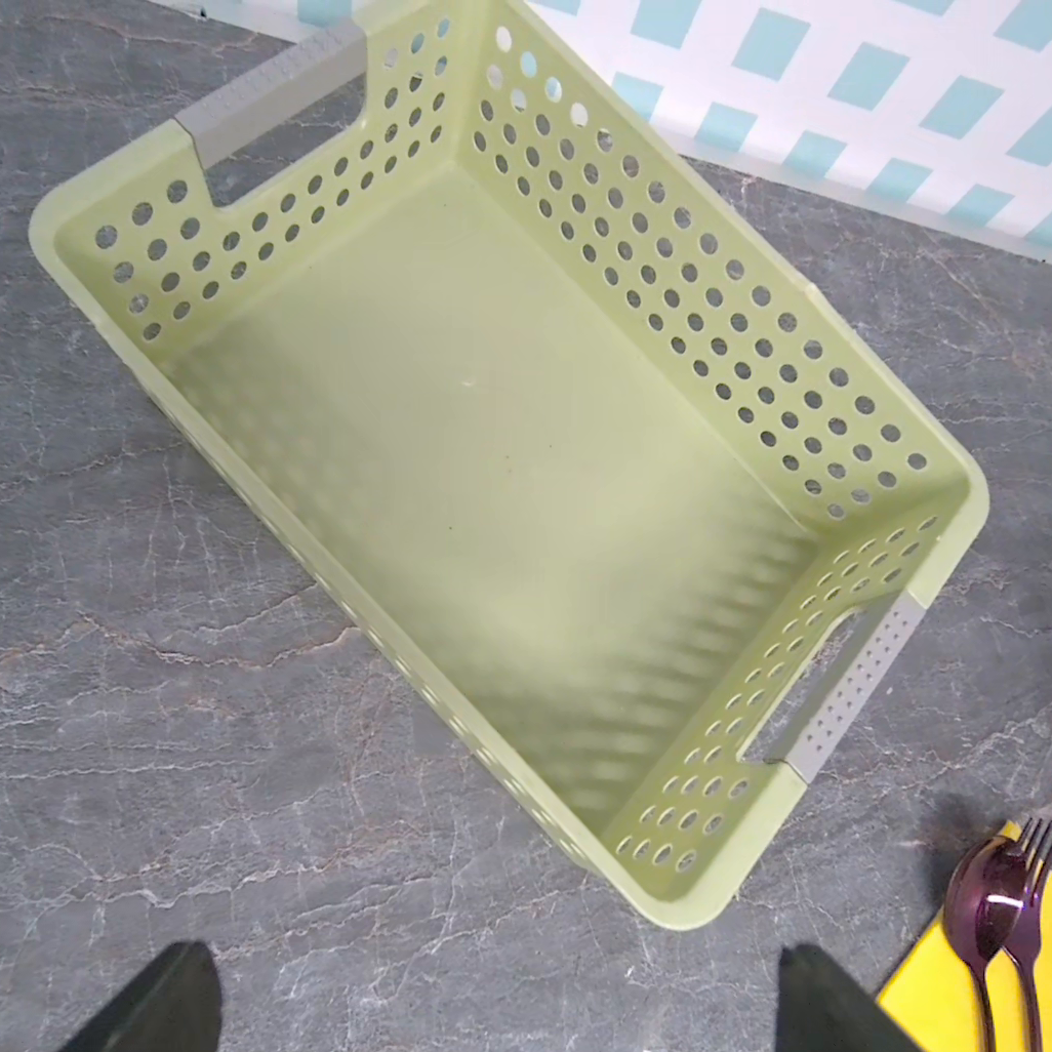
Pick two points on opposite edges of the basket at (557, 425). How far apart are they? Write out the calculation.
Physical span ≈ 29.5 cm
Edges: (239, 78), (840, 734)
Apparent span = √((840 - 239)² + (734 - 78)²) = 890 px
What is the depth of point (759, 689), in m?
0.275
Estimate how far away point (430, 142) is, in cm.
32.9
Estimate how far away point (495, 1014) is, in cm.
26.2
